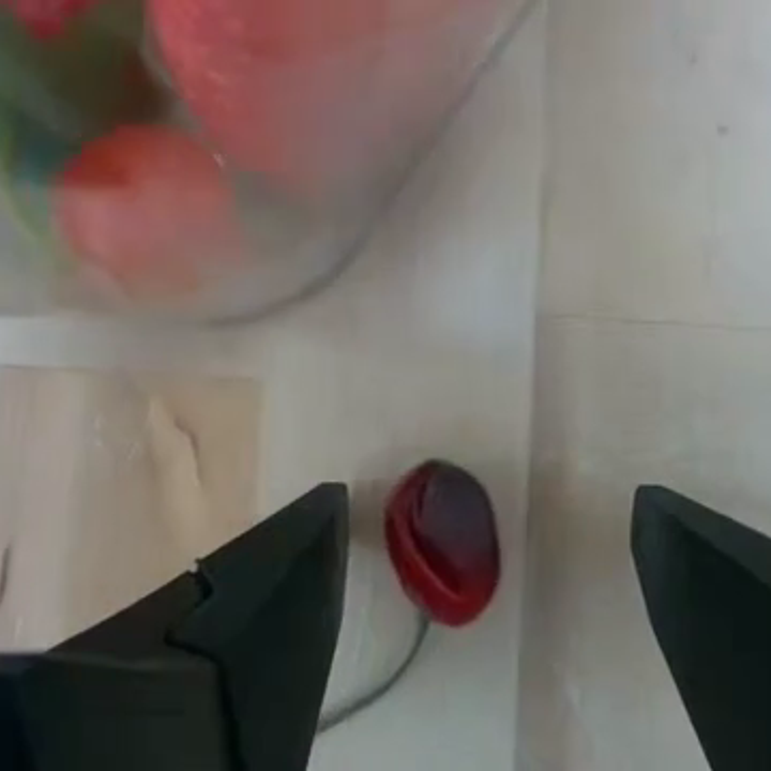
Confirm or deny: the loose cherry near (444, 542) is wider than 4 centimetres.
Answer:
No
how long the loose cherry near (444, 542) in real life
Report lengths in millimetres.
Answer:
Tip to tip, the loose cherry near (444, 542) measures about 24 millimetres.
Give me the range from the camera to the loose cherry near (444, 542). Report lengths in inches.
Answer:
From where the picture was taken, the loose cherry near (444, 542) is about 3.8 inches away.
